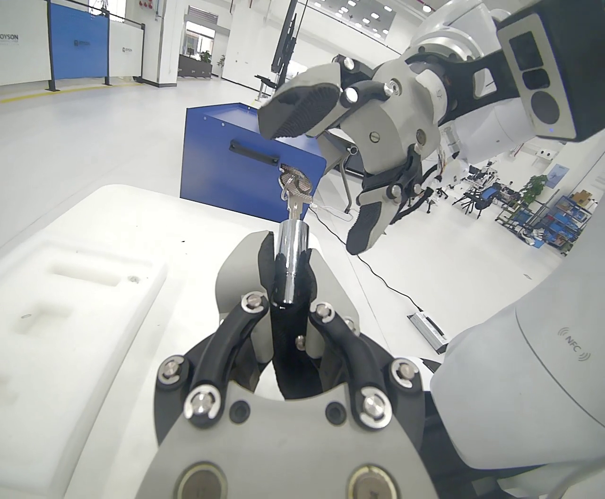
For this image, determine the depth of the surface at (482, 172). I need it in metres.

approx. 5.46m

For this image, determine the depth of the surface at (49, 198). I need it in metres.

approx. 1.26m

For this image, determine the depth of the surface at (259, 12). I need it in metres.

approx. 5.21m

For this image, determine the depth of the surface at (105, 174). I need it in metres.

approx. 1.64m

For this image, determine the depth of the surface at (429, 338). I need it in metres.

approx. 1.41m

For this image, determine the depth of the surface at (341, 159). I need it in metres.

approx. 2.42m

In this picture, how far from the camera is the surface at (275, 178), in metres?

approx. 0.67m

